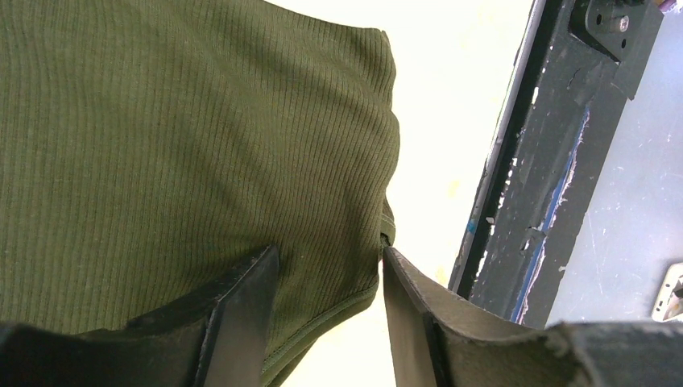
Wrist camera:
depth from camera for the surface at (618,258)
a) 0.55 m
b) 0.35 m
-> b
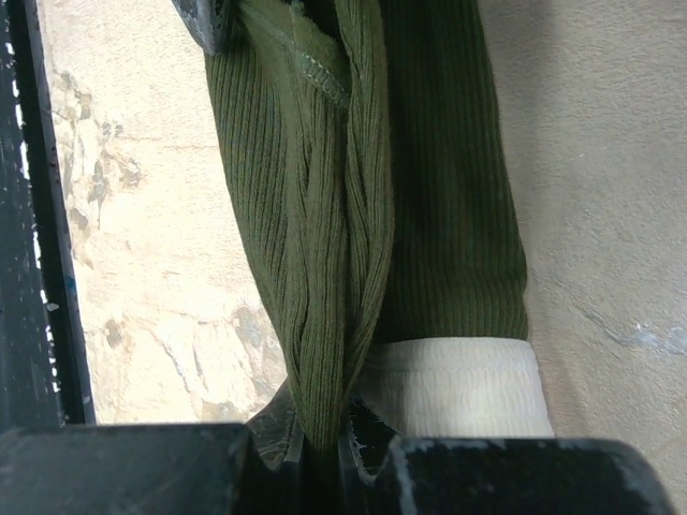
depth from camera for the surface at (108,229)
a) 0.21 m
b) 1.16 m
c) 0.37 m
d) 0.66 m
-> a
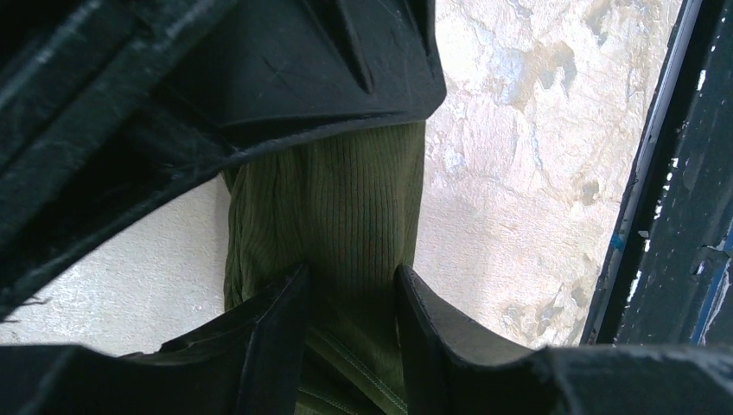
depth from camera for the surface at (287,385)
a) 0.11 m
b) 0.06 m
-> a
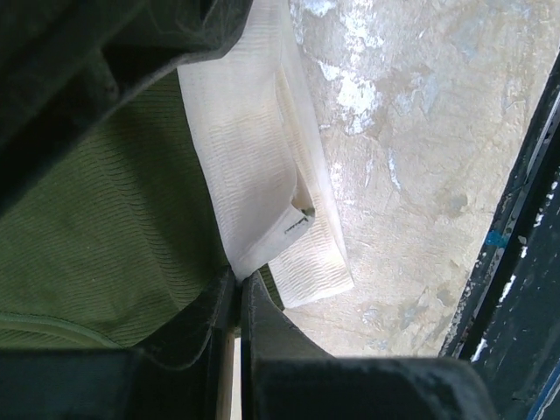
depth from camera for the surface at (125,390)
Round it.
-> 0.03 m
